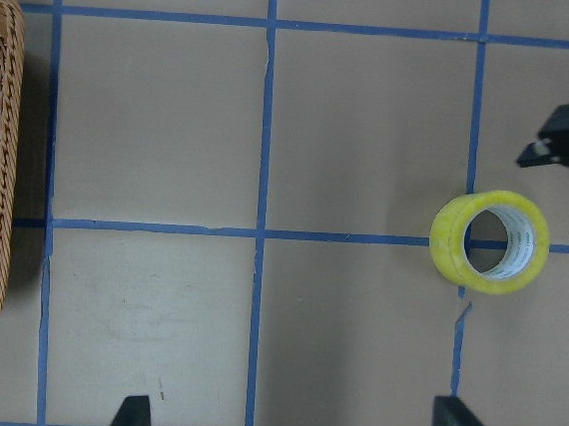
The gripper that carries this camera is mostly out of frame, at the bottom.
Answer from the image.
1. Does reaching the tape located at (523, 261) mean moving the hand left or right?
right
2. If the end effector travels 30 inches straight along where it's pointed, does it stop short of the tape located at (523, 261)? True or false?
false
